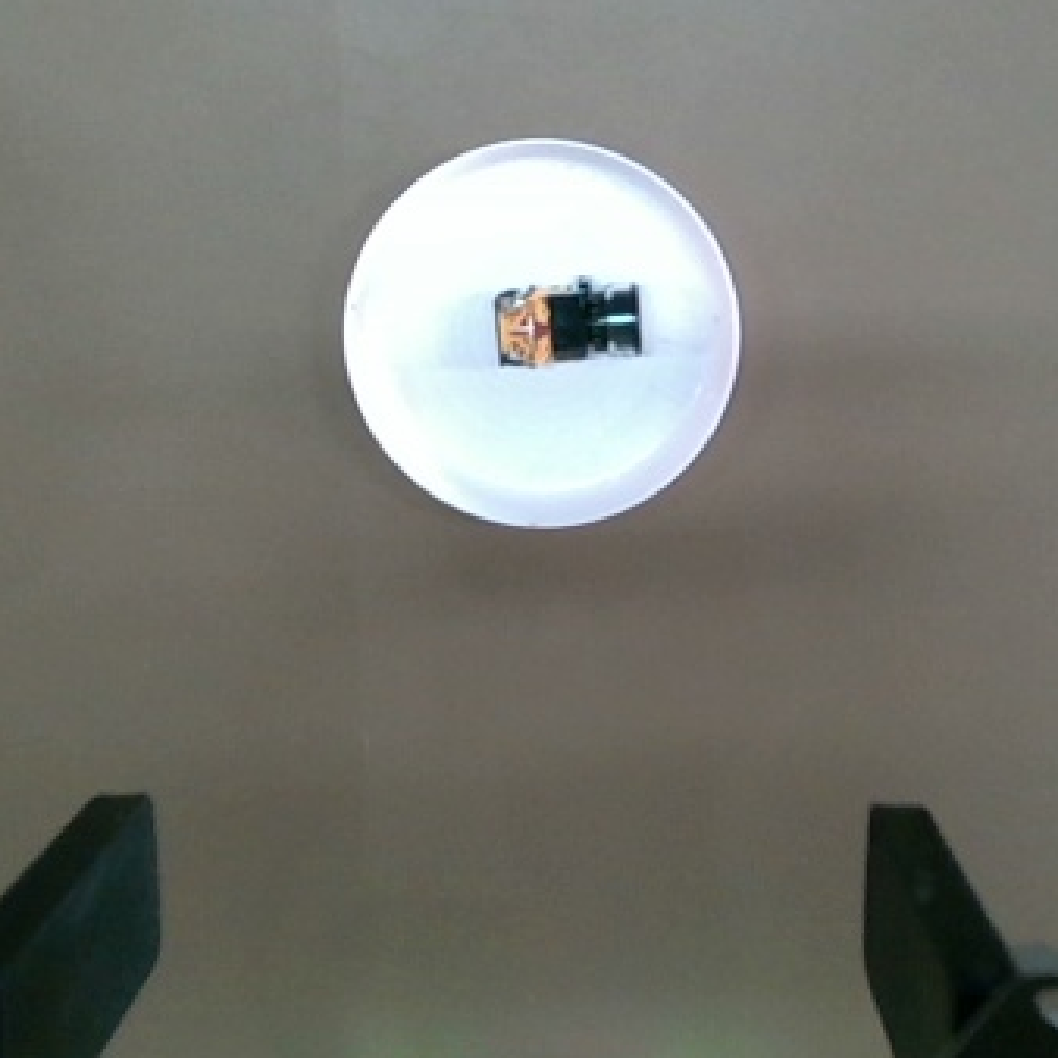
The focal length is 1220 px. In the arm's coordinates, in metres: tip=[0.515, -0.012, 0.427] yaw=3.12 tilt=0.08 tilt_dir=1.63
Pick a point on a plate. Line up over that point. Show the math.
Plate: pixel (536, 449)
Going straight down, the gripper lands at: (564, 356)
Gap right in the image ≈ -0.015 m
Gap up in the image ≈ -0.050 m
Image right, in the arm's axes = (cos(yaw), sin(yaw)) = (cos(3.12), sin(3.12)) = (-1.000, 0.022)
Image up, in the arm's axes = (-sin(yaw), cos(yaw)) = (-0.022, -1.000)
Move = gap right * image right + gap up * image up = -0.015 * (-1.000, 0.022) + (-0.050) * (-0.022, -1.000) = (0.016, 0.050) m
New position = tip + move = (0.515, -0.012) + (0.016, 0.050) = (0.531, 0.038) m
Length of the move = sqrt(0.016^2 + 0.050^2) = 0.052 m
Lined up already (within 0.02 m)? 0.052 >= 0.02, so no
